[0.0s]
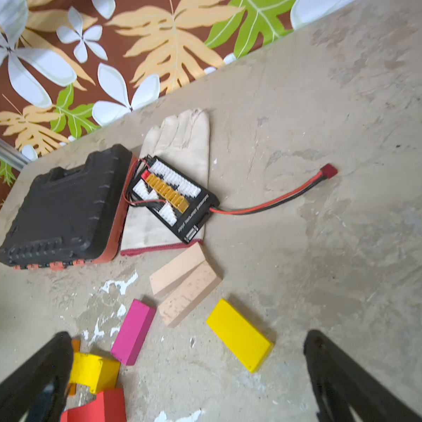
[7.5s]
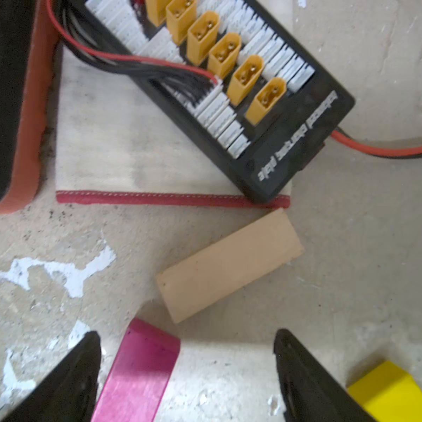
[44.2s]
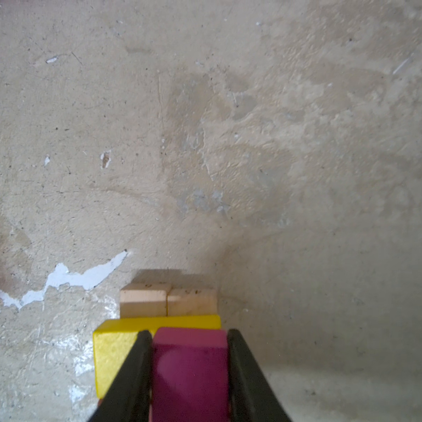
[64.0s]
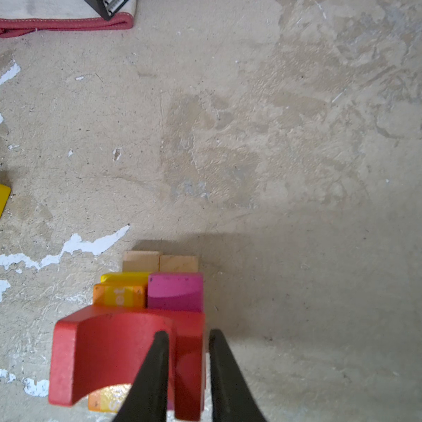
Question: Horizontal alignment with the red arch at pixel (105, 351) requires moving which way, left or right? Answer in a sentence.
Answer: For the red arch at pixel (105, 351), it's left.

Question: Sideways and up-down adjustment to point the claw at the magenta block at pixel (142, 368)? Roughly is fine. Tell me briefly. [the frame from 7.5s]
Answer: Just 21 mm left and 32 mm down.

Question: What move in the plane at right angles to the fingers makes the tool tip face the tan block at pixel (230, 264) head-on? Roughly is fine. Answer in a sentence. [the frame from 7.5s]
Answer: Move 23 mm right and 11 mm up to align with the tan block at pixel (230, 264).

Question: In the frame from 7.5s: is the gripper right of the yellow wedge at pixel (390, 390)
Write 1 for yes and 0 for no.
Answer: 0

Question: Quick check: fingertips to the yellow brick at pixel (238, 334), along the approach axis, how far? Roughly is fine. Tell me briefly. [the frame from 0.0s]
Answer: 84 mm from the fingertips.

